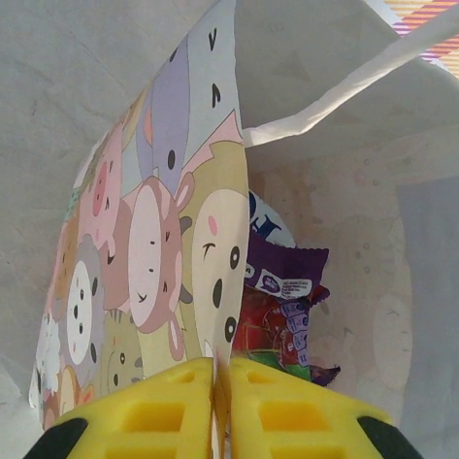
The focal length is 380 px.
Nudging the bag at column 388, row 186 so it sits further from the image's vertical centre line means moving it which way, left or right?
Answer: right
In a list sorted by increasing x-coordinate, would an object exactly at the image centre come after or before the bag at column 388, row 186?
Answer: before
